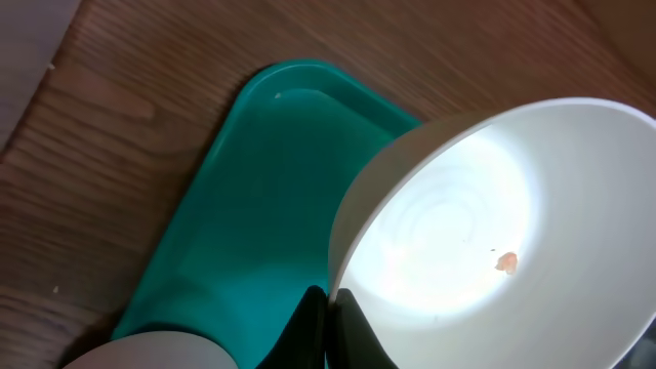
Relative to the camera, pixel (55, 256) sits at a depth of 18.2 cm.
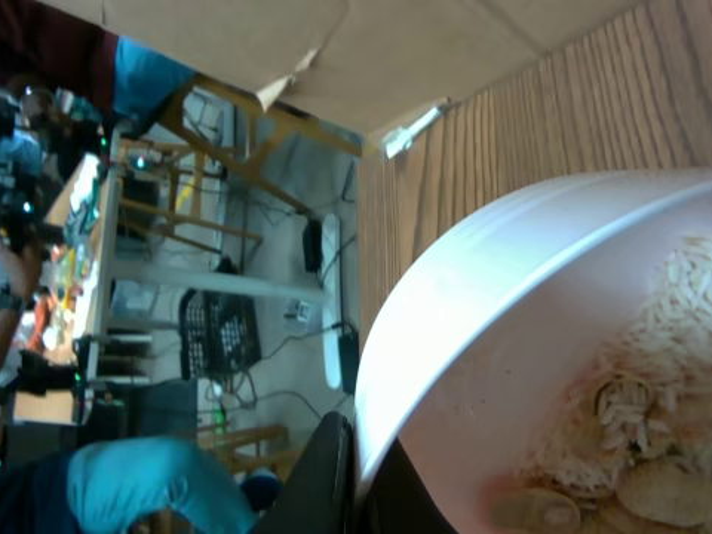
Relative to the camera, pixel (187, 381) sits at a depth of 251.2 cm.
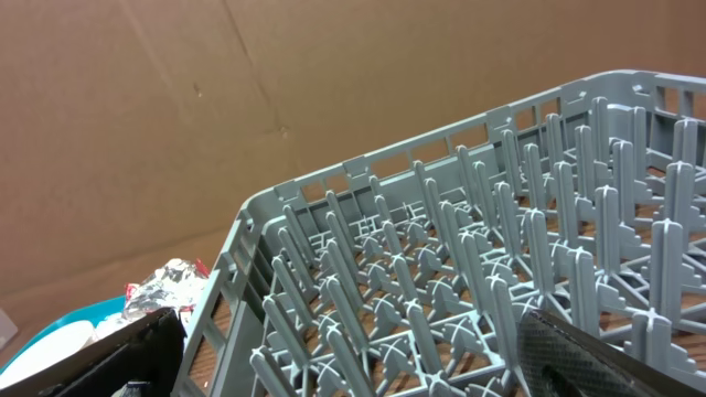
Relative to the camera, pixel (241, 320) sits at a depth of 32.3 cm.
